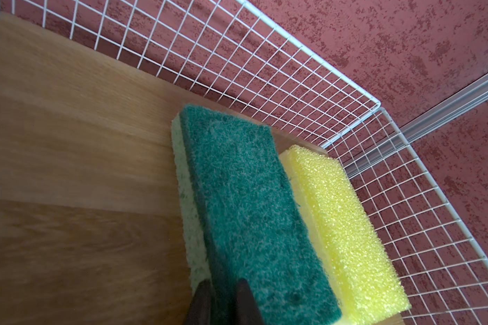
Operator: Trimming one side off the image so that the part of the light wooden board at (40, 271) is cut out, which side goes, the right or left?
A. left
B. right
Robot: A
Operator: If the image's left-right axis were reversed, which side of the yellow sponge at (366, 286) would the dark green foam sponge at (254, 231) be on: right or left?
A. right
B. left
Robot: A
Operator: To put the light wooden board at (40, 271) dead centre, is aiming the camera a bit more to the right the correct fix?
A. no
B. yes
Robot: A
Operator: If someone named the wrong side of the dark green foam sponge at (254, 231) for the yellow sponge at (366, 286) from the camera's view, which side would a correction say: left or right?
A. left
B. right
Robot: B
